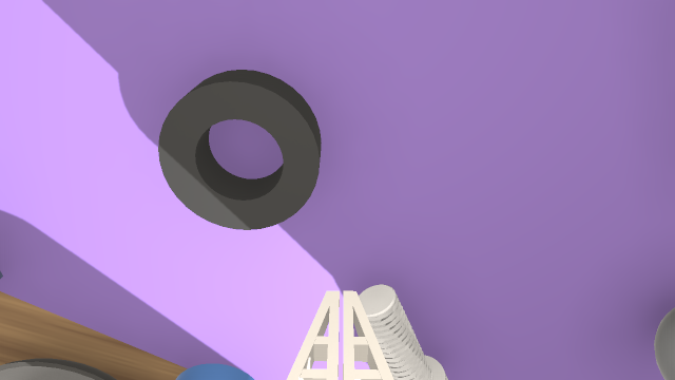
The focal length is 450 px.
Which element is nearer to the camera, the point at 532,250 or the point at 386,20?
the point at 386,20

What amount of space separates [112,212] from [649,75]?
223mm

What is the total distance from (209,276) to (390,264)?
85mm

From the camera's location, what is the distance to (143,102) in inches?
6.86

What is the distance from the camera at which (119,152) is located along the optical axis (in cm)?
18.4

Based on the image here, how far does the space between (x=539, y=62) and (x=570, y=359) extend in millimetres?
158

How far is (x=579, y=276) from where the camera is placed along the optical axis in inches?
8.29

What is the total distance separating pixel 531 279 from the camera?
212mm

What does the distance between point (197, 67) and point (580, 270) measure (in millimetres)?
189

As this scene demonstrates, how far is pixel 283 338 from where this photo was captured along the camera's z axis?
229 mm

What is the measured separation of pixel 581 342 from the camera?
9.03 inches

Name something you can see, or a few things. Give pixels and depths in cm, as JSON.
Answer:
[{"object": "bolt", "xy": [398, 337], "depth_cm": 19.6}]

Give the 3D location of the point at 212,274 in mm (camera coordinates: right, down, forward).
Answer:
(-58, 40, 211)

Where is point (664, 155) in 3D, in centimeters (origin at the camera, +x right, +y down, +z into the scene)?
(13.3, -1.4, 18.3)

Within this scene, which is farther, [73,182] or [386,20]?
[73,182]

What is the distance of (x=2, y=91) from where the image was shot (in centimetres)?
17.3

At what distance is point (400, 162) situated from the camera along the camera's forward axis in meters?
0.185

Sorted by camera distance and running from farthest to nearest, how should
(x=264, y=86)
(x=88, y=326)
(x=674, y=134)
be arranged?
(x=88, y=326) → (x=674, y=134) → (x=264, y=86)
